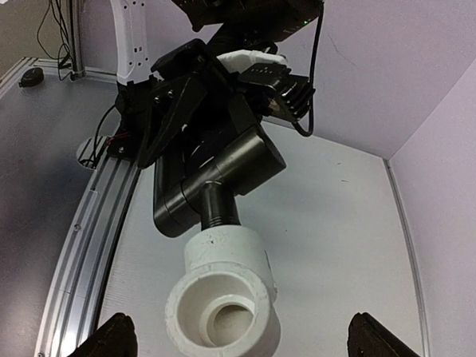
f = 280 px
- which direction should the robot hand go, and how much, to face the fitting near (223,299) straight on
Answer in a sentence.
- To line the gripper up with the fitting near (223,299), it should move 11 mm left and 13 mm up.
